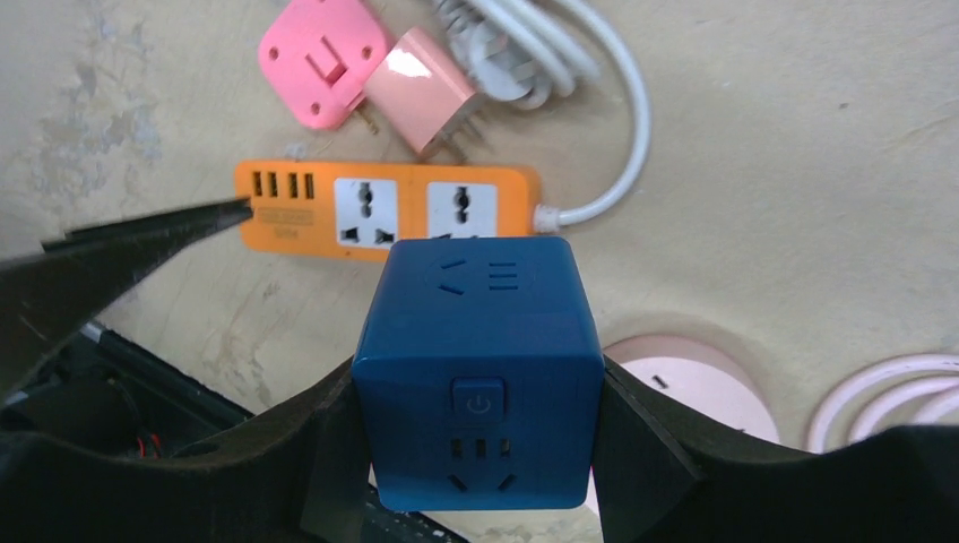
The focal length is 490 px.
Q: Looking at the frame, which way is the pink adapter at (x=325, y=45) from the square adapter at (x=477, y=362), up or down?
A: up
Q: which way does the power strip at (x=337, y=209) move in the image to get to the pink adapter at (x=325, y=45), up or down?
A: up
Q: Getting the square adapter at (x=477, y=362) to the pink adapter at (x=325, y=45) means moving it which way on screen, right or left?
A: left
